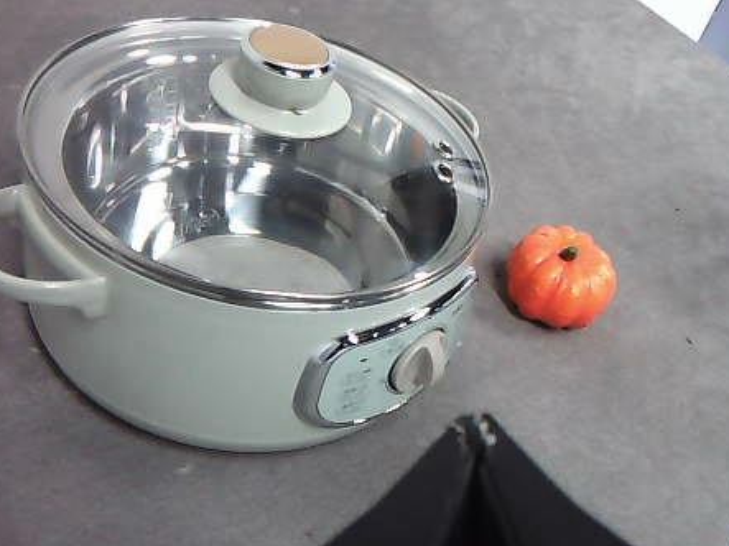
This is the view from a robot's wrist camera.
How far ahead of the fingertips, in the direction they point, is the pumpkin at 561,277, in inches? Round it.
about 16 inches
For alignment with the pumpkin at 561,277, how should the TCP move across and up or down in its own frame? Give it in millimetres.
64 millimetres to the right, 112 millimetres down
